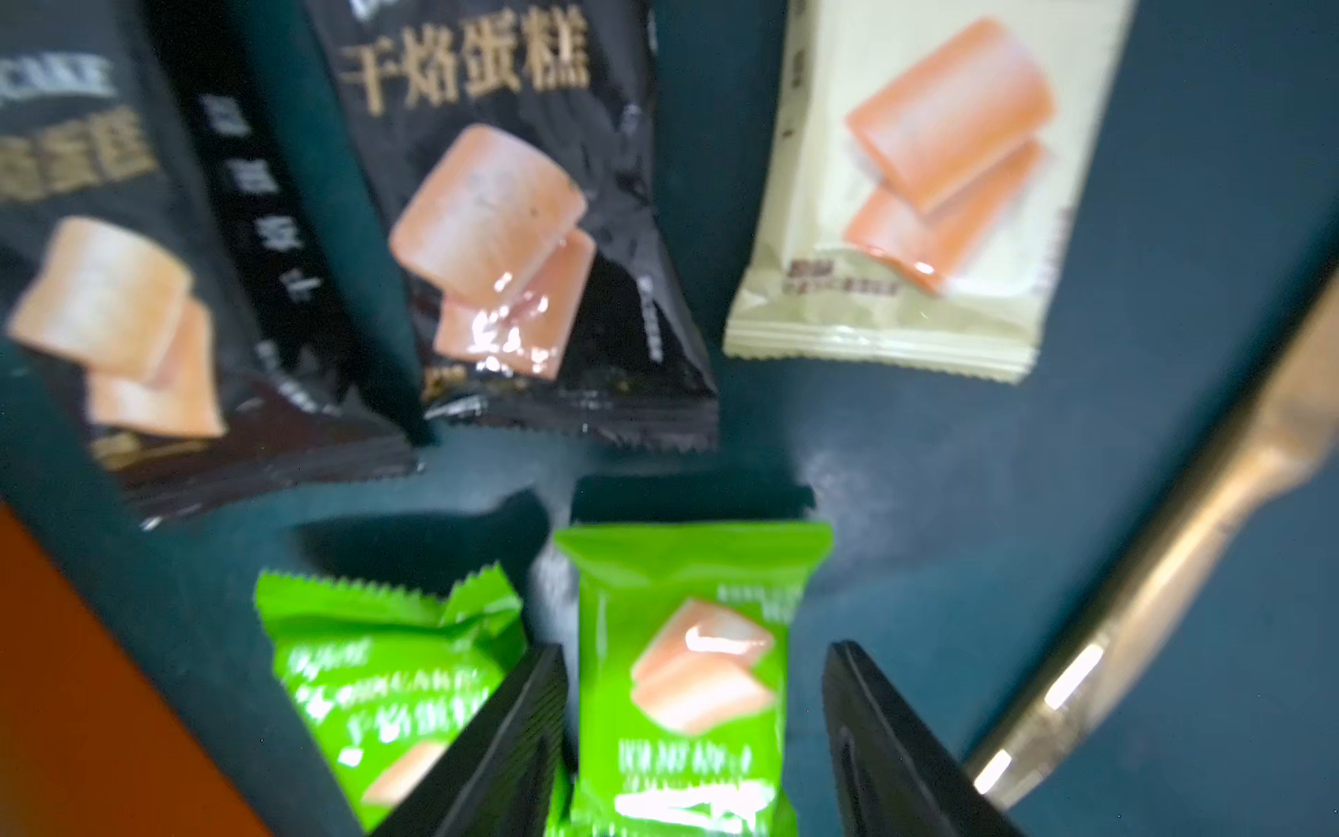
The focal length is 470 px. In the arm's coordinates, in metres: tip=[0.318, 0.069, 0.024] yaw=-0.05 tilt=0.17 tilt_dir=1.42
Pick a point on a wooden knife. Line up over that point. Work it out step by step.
Wooden knife: at (1159, 580)
Where the gripper would land: (701, 683)
Gap right in the picture ≈ 0.100 m
Gap up in the picture ≈ 0.014 m
Picture right, in the arm's axes = (cos(yaw), sin(yaw)) = (cos(-0.05), sin(-0.05)) = (0.999, -0.050)
Picture up, in the arm's axes = (-sin(yaw), cos(yaw)) = (0.050, 0.999)
Move = gap right × picture right + gap up × picture up = 0.100 × (0.999, -0.050) + 0.014 × (0.050, 0.999) = (0.101, 0.009) m
New position = tip + move = (0.318, 0.069) + (0.101, 0.009) = (0.419, 0.078) m
Length of the move = √(0.101² + 0.009²) = 0.101 m
Lined up before the move (within 0.02 m)? 0.101 ≥ 0.02, so no
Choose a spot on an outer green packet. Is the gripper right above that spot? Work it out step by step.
Outer green packet: at (688, 674)
Where the gripper would land: (701, 683)
Gap right in the picture ≈ -0.003 m
Gap up in the picture ≈ 0.002 m
Picture right, in the arm's axes = (cos(yaw), sin(yaw)) = (cos(-0.05), sin(-0.05)) = (0.999, -0.050)
Picture up, in the arm's axes = (-sin(yaw), cos(yaw)) = (0.050, 0.999)
Move = gap right × picture right + gap up × picture up = -0.003 × (0.999, -0.050) + 0.002 × (0.050, 0.999) = (-0.003, 0.002) m
New position = tip + move = (0.318, 0.069) + (-0.003, 0.002) = (0.315, 0.071) m
Length of the move = √((-0.003)² + 0.002²) = 0.004 m
Lined up (within 0.02 m)? 0.004 < 0.02, so yes
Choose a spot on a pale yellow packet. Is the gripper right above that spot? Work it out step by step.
Pale yellow packet: at (935, 187)
Where the gripper would land: (701, 683)
Gap right in the picture ≈ 0.032 m
Gap up in the picture ≈ 0.086 m
Picture right, in the arm's axes = (cos(yaw), sin(yaw)) = (cos(-0.05), sin(-0.05)) = (0.999, -0.050)
Picture up, in the arm's axes = (-sin(yaw), cos(yaw)) = (0.050, 0.999)
Move = gap right × picture right + gap up × picture up = 0.032 × (0.999, -0.050) + 0.086 × (0.050, 0.999) = (0.036, 0.084) m
New position = tip + move = (0.318, 0.069) + (0.036, 0.084) = (0.354, 0.153) m
Length of the move = √(0.036² + 0.084²) = 0.091 m
Lined up (within 0.02 m)? 0.091 ≥ 0.02, so no
